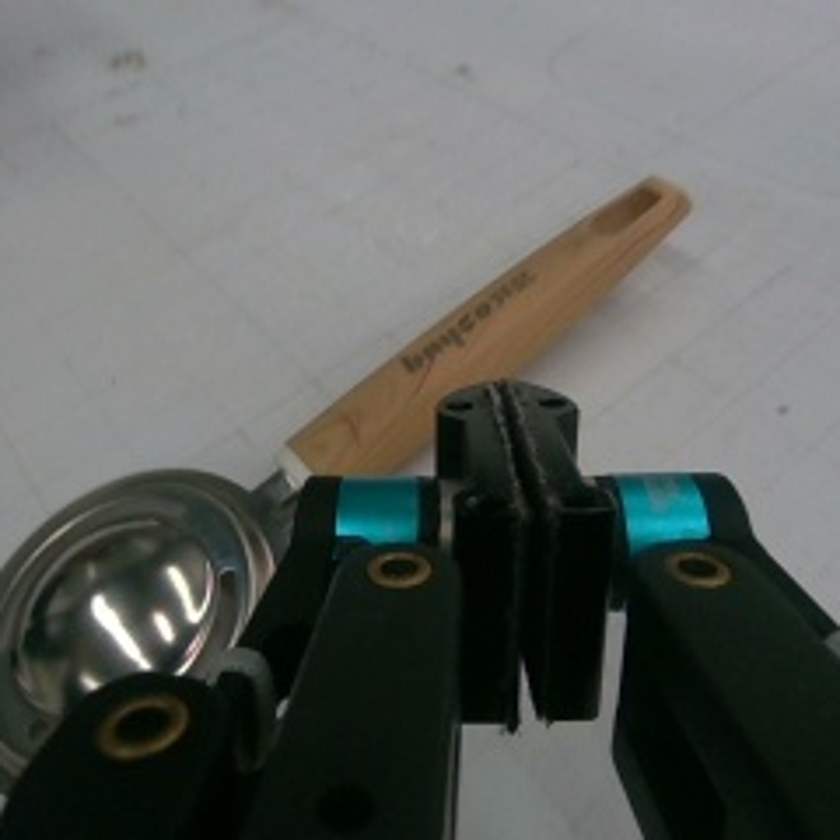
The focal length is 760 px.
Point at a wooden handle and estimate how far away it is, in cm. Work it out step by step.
Pixel: (365, 435)
Endpoints: (462, 304), (515, 369)
Size in pixels = √((515 - 462)² + (369 - 304)²) = 84 px
True size ≈ 2.0 cm
Depth = focal length · true size / size in pixels = 760 · 2.0 / 84 = 18.1 cm
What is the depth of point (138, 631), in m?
0.16
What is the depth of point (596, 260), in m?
0.18
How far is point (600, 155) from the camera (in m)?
0.25
